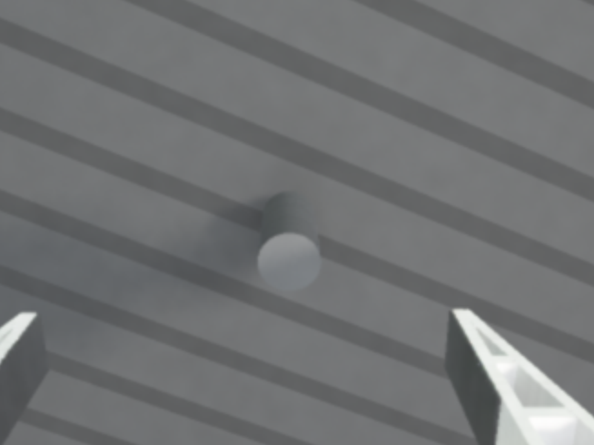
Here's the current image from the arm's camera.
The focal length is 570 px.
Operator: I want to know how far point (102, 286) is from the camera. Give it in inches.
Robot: Roughly 10.7 inches.
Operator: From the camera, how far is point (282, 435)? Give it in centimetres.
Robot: Approximately 30.6 centimetres.
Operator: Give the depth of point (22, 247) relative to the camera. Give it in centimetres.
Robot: About 26.2 centimetres.
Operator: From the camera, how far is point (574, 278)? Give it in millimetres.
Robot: Approximately 274 millimetres.
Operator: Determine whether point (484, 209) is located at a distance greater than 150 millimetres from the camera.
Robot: Yes
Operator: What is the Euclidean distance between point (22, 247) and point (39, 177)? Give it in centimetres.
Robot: Approximately 3.7 centimetres.
